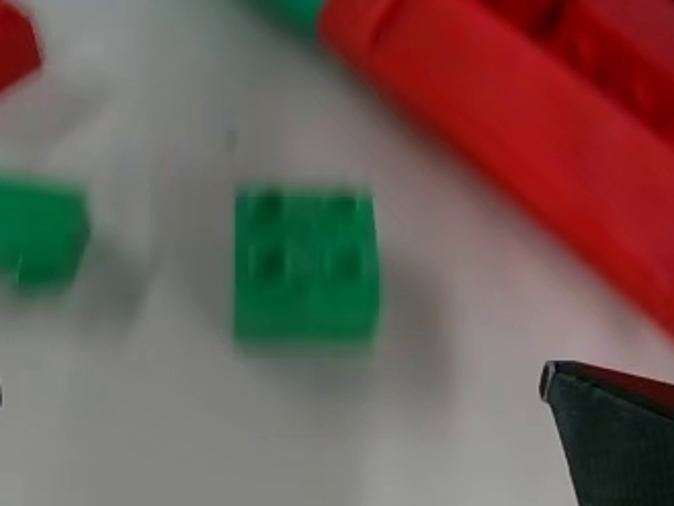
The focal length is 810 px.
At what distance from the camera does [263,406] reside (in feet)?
0.599

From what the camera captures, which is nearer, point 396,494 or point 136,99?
point 396,494

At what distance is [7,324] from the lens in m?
0.191

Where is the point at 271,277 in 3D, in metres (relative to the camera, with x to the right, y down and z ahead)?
(-0.015, 0.006, 0.181)

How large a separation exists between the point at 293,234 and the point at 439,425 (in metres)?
0.054

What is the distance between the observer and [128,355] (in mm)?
188

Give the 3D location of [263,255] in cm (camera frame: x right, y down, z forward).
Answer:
(-1.7, 0.1, 18.2)

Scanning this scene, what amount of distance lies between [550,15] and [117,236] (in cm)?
11.9

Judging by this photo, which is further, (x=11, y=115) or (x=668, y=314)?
(x=11, y=115)

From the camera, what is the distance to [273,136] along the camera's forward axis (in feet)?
0.750

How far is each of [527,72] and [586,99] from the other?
0.014 meters

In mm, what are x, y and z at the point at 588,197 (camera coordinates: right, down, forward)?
(53, -11, 182)

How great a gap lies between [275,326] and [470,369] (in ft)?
0.152

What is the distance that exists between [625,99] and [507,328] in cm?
5.6

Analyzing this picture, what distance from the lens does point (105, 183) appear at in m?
0.218

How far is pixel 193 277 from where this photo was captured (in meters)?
0.201

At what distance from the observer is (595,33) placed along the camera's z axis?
7.67 inches

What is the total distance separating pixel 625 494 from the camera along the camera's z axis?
0.088 m

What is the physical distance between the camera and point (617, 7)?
0.195 m

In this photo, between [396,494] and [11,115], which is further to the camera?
[11,115]

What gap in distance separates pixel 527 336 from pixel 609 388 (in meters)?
0.102
